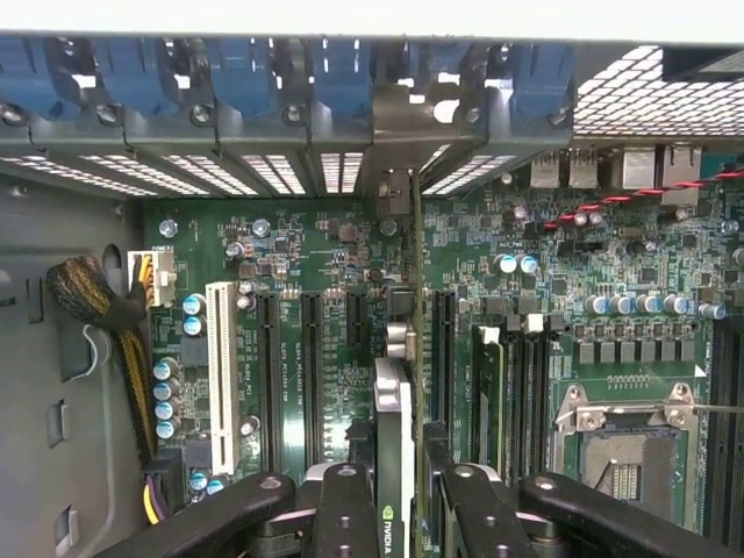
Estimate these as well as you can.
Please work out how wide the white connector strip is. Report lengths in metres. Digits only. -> 0.013
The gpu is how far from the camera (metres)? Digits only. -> 0.136
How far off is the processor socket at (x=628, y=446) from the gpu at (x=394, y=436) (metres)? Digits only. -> 0.158
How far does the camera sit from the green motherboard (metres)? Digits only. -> 0.214
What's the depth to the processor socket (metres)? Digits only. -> 0.229
